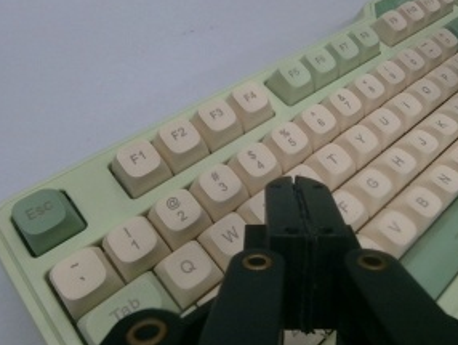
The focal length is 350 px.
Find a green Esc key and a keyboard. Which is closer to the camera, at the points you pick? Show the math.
Green Esc key: pixel (45, 215), depth ~ 11.7 cm
Keyboard: pixel (396, 114), depth ~ 17.4 cm
Comparison: 11.7 < 17.4
Closer: green Esc key
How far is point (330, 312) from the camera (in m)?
0.08
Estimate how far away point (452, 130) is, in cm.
16.9
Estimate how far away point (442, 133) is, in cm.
16.7
